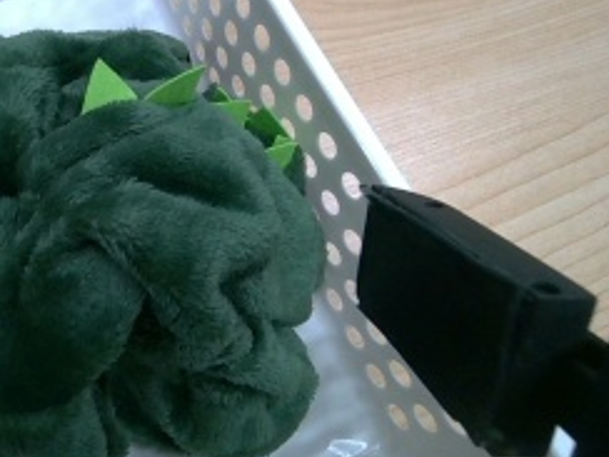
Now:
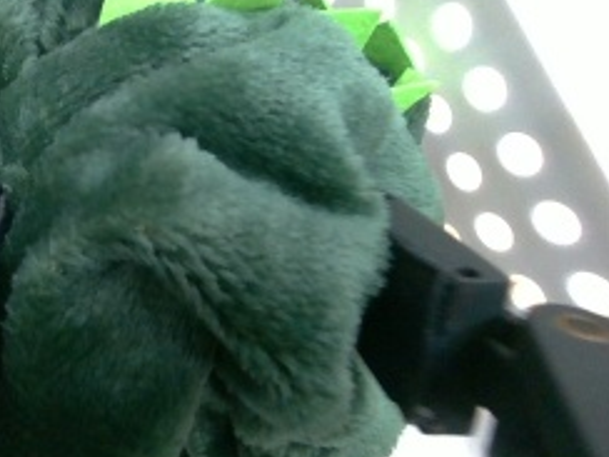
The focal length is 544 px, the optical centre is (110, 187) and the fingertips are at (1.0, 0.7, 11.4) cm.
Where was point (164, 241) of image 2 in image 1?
[105, 225]
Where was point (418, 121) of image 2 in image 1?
[298, 170]
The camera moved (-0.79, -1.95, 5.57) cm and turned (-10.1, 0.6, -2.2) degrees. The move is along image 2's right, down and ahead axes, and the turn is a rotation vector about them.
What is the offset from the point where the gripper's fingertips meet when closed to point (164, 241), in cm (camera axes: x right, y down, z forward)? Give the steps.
In image 1: (105, 225)
Lens distortion: small
With the camera's turn undone = (105, 225) rotated by (10.1, -0.6, 2.2) degrees = (100, 129)
Disparity in y = 129 - 241 = -112 px
Pixels from centre = 129 - 187 = -58 px
Depth = (focal length × move down - pixels from centre × move ahead) / disparity = (544 × (-1.95) - (-58) × 5.57) / (-112) = (-1060.8 - (-323.06)) / (-112) = -737.74 / (-112) = 6.6 cm
Right of the camera = (x - centre x) × depth / focal length = (164 - 110) × 6.6 / 544 = 0.7 cm
Down from the camera = (y - centre y) × depth / focal length = (241 - 187) × 6.6 / 544 = 0.7 cm
Offset = (right, down, depth) - fingertips = (0.7, 0.7, 6.6) - (1.0, 0.7, 11.4) = (-0.3, 0.0, -4.8) cm
Between the fingers? maybe
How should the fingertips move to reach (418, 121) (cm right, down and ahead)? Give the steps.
In image 1: (298, 170)
Lens distortion: small
With the camera's turn undone = (298, 170) rotated by (10.1, -0.6, 2.2) degrees = (298, 80)
Disparity in x = 298 - 418 = -120 px
Pixels from centre = 298 - 110 = 188 px
Depth = (focal length × move right - pixels from centre × move ahead) / disparity = (544 × (-0.79) - 188 × 5.57) / (-120) = (-429.76 - 1047.16) / (-120) = -1476.92 / (-120) = 12.3 cm
Right of the camera = (x - centre x) × depth / focal length = (418 - 110) × 12.3 / 544 = 7.0 cm
Down from the camera = (y - centre y) × depth / focal length = (121 - 187) × 12.3 / 544 = -1.5 cm
Offset = (right, down, depth) - fingertips = (7.0, -1.5, 12.3) - (1.0, 0.7, 11.4) = (6.0, -2.2, 0.9) cm
Between the fingers? no
